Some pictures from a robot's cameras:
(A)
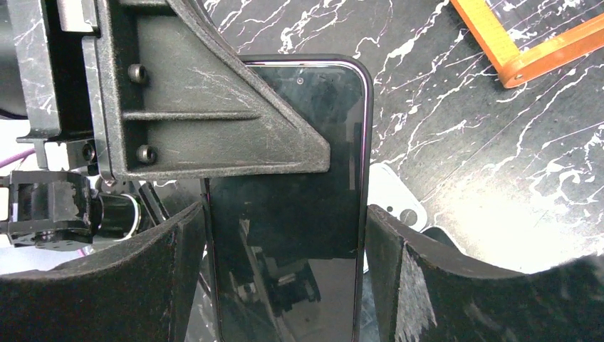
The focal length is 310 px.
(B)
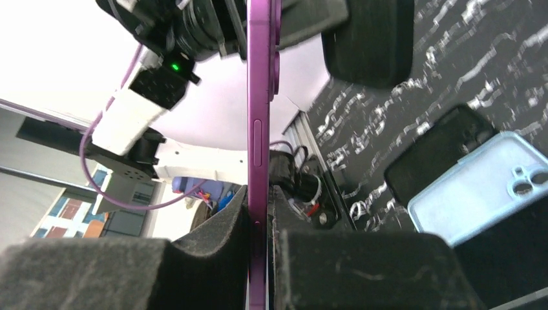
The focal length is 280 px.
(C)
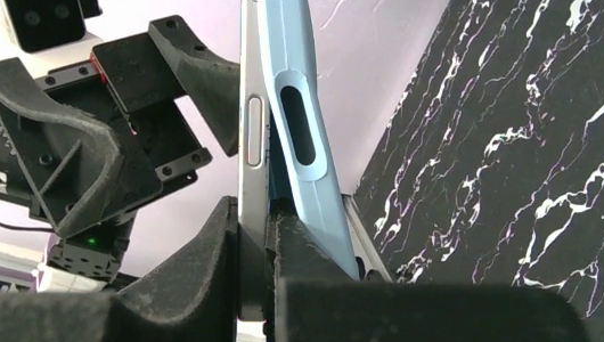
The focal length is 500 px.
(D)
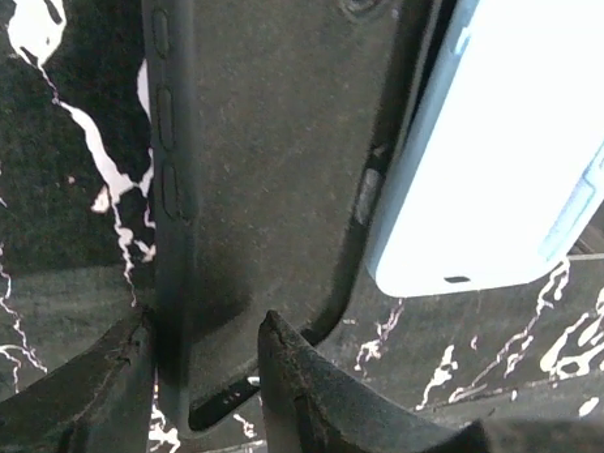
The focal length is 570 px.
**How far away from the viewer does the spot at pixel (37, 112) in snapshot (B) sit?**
27.3 inches

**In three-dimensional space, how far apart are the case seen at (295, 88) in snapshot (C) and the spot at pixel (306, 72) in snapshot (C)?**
0.2 inches

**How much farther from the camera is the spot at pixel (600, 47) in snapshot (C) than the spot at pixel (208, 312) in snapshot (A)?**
2.8 inches

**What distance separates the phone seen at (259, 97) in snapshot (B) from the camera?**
3.8 inches

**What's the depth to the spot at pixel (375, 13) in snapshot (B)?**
5.8 inches

